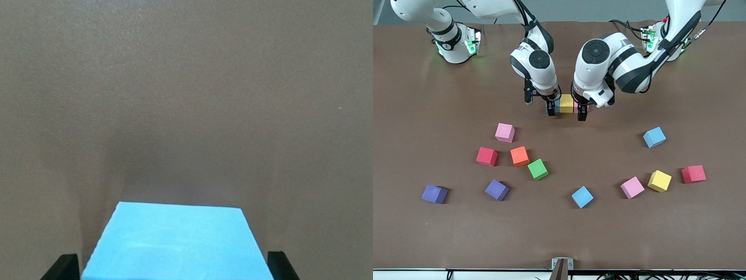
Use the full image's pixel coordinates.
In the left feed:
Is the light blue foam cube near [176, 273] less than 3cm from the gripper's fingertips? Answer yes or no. No
